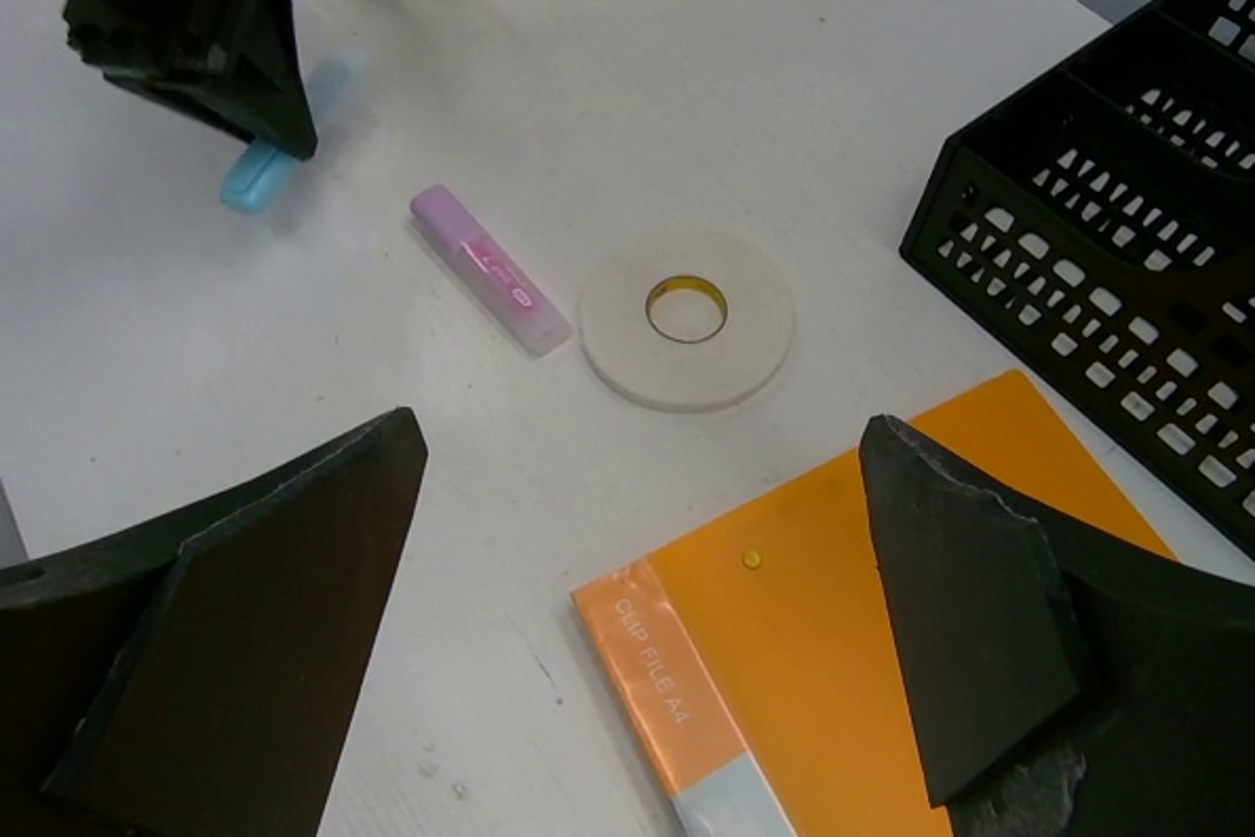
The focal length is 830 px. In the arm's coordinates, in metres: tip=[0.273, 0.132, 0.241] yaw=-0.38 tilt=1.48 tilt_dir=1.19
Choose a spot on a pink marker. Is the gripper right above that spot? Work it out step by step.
Pink marker: pixel (460, 241)
Going straight down, the gripper lands at: (629, 683)
Gap right in the image: about -0.096 m
Gap up in the image: about 0.214 m
Image right, in the arm's axes = (cos(yaw), sin(yaw)) = (cos(-0.38), sin(-0.38)) = (0.929, -0.371)
Image up, in the arm's axes = (-sin(yaw), cos(yaw)) = (0.371, 0.929)
Move = gap right * image right + gap up * image up = -0.096 * (0.929, -0.371) + 0.214 * (0.371, 0.929) = (-0.010, 0.234) m
Goal = tip + move = (0.273, 0.132) + (-0.010, 0.234) = (0.263, 0.366) m
Distance to move = sqrt((-0.010)^2 + 0.234^2) = 0.234 m
Lined up (within 0.02 m)? 0.234 >= 0.02, so no
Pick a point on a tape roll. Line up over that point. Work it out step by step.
Tape roll: pixel (667, 372)
Going straight down, the gripper lands at: (629, 683)
Gap right in the image: about 0.013 m
Gap up in the image: about 0.145 m
Image right, in the arm's axes = (cos(yaw), sin(yaw)) = (cos(-0.38), sin(-0.38)) = (0.929, -0.371)
Image up, in the arm's axes = (-sin(yaw), cos(yaw)) = (0.371, 0.929)
Move = gap right * image right + gap up * image up = 0.013 * (0.929, -0.371) + 0.145 * (0.371, 0.929) = (0.066, 0.130) m
Goal = tip + move = (0.273, 0.132) + (0.066, 0.130) = (0.339, 0.262) m
Distance to move = sqrt(0.066^2 + 0.130^2) = 0.146 m
Lined up before the move (within 0.02 m)? 0.146 >= 0.02, so no
